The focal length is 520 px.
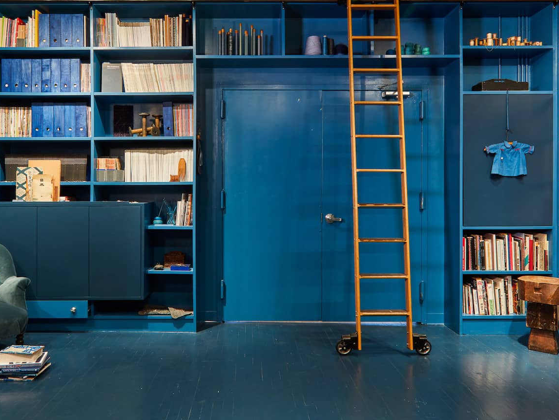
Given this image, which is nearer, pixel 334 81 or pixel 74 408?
pixel 74 408

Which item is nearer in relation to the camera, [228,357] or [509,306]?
[228,357]

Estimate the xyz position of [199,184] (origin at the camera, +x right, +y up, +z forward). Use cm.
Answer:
(-75, 24, 479)

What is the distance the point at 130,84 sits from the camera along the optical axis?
4.50 metres

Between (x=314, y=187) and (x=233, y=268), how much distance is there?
3.53ft

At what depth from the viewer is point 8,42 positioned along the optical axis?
4385 mm

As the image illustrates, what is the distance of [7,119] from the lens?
443 centimetres

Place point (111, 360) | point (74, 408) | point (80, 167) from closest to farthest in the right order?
1. point (74, 408)
2. point (111, 360)
3. point (80, 167)

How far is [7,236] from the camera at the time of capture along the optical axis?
167 inches

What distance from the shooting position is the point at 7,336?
348 centimetres

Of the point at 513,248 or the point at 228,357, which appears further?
the point at 513,248

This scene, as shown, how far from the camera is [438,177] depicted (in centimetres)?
494

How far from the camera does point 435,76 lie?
194 inches

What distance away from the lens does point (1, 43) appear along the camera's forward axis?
437 cm

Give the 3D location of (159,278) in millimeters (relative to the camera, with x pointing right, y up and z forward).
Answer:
(-1134, -641, 4801)

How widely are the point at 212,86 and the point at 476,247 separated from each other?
2.76 meters

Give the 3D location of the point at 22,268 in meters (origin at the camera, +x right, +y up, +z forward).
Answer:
(-2.20, -0.50, 4.28)

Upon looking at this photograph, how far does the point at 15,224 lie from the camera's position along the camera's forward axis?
425 cm

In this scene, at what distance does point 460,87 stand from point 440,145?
1.91ft

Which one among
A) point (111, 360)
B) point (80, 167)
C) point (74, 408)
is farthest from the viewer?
point (80, 167)

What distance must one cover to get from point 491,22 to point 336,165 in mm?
1944

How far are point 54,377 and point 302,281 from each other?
2339mm

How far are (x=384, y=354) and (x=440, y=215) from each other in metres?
1.59
